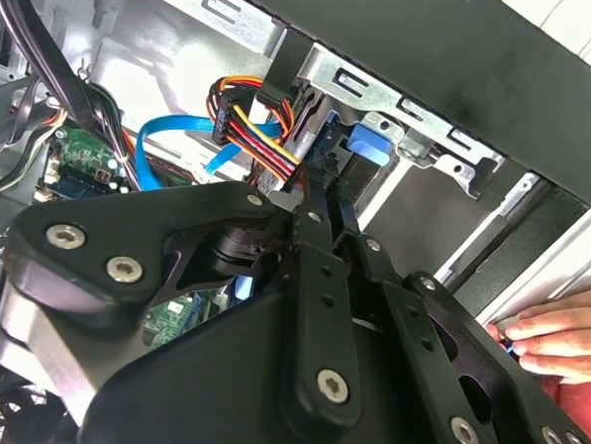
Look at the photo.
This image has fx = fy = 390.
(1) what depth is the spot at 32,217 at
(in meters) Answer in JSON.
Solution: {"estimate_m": 0.070}
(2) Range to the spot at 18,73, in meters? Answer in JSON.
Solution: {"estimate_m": 0.271}
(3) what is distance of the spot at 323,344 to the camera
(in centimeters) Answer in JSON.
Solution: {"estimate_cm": 7.1}
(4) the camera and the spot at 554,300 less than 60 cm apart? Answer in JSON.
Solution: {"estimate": true}
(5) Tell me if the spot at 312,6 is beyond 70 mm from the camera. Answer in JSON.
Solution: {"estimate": true}
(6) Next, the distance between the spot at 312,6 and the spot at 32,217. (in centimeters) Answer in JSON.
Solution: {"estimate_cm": 9.4}
